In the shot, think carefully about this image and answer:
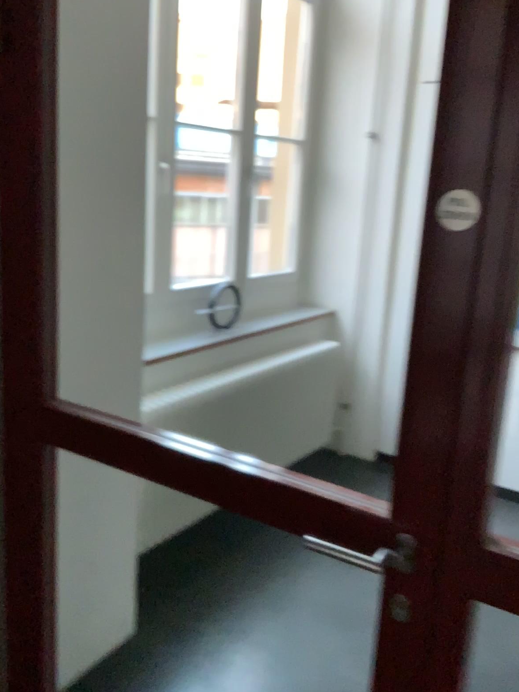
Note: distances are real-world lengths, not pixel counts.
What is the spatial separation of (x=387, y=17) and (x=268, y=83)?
77cm

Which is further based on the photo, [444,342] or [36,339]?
[36,339]

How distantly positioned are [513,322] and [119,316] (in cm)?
142

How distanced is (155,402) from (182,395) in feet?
0.59

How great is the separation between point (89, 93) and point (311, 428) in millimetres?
2339

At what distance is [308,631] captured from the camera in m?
2.65

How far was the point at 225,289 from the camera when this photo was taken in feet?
11.9

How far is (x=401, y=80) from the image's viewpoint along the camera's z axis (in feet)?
12.1

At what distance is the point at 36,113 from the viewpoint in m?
1.50

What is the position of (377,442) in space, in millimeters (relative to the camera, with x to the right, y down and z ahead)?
(671, 545, 4051)

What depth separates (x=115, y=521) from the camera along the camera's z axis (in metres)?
2.41

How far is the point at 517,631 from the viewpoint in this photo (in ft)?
8.63

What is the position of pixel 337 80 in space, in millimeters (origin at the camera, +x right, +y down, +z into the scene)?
(439, -1484, 3947)

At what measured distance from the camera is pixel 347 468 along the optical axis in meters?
4.01

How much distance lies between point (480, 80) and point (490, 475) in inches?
23.0

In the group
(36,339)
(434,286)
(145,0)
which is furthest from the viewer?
(145,0)

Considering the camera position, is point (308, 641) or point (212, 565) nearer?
point (308, 641)

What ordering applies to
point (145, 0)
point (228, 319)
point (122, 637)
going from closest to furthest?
point (145, 0) → point (122, 637) → point (228, 319)

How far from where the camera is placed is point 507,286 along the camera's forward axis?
3.30ft

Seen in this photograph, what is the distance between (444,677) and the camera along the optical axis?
118 centimetres

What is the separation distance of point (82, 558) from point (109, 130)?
4.34 feet

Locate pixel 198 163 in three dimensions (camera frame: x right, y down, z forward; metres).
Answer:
(-0.39, -1.16, 4.53)

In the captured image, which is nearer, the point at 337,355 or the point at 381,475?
the point at 381,475
